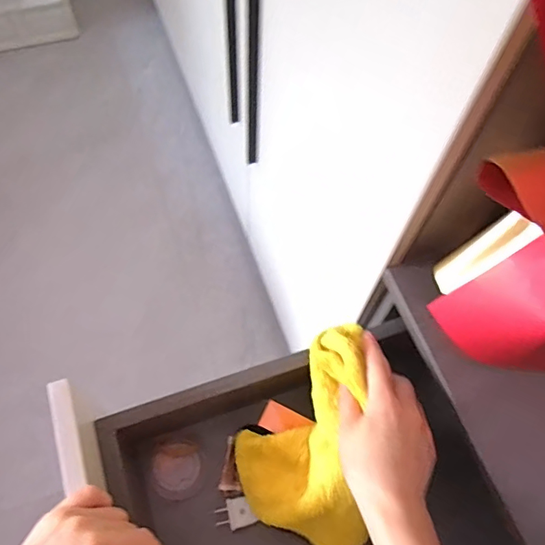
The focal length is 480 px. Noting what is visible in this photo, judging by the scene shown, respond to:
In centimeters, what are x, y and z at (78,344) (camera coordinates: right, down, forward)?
(-47.1, 17.5, 117.5)

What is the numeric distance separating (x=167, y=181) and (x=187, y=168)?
7.1 centimetres

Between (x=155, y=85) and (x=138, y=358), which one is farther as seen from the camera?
(x=155, y=85)

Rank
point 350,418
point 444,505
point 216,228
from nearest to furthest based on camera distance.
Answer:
point 350,418
point 444,505
point 216,228

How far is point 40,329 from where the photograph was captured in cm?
124.8

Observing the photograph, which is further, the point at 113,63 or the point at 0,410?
the point at 113,63

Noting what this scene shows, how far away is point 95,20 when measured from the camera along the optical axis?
63.22 inches

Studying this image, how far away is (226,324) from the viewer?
112.7cm

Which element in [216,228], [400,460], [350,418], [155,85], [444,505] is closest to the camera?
[400,460]

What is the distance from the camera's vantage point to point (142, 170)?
143.0 centimetres

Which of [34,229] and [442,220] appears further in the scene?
[34,229]

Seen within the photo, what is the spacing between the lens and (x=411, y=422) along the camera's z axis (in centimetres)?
39.1

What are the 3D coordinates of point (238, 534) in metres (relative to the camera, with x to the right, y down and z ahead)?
(-0.037, 0.281, 0.509)

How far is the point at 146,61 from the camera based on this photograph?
1.534 metres

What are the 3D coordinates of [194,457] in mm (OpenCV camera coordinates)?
(-86, 203, 526)

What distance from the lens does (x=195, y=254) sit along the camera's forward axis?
4.192ft

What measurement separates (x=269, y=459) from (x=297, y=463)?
0.029 meters

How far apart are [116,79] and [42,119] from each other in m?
0.257

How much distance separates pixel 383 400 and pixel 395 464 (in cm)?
5.1

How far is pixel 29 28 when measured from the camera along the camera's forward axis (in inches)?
57.76

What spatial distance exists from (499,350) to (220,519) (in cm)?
33.5

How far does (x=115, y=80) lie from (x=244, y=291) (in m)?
0.847

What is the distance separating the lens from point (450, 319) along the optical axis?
430mm
